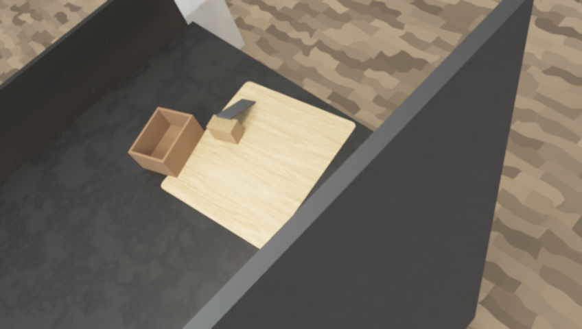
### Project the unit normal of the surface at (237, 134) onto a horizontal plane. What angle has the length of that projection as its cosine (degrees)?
0

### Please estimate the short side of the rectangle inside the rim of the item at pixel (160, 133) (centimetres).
10

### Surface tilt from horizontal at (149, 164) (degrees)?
90

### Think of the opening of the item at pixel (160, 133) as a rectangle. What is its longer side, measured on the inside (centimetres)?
13

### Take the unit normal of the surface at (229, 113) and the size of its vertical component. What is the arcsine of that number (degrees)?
60

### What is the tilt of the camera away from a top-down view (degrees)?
36

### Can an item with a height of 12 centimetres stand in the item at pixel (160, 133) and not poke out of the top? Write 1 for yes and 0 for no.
0

